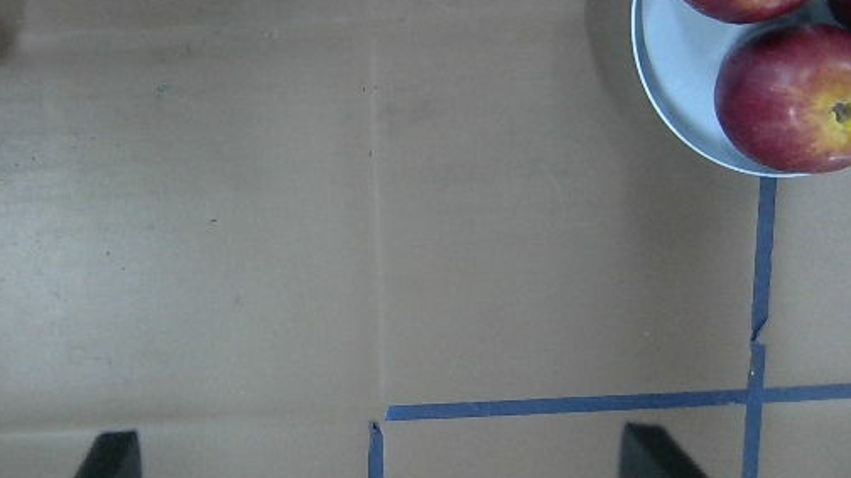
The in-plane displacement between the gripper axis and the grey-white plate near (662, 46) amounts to 18.0 centimeters to the right and 9.2 centimeters up.
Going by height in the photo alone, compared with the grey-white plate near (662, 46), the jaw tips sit lower.
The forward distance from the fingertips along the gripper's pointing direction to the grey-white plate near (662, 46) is 29.2 centimeters.
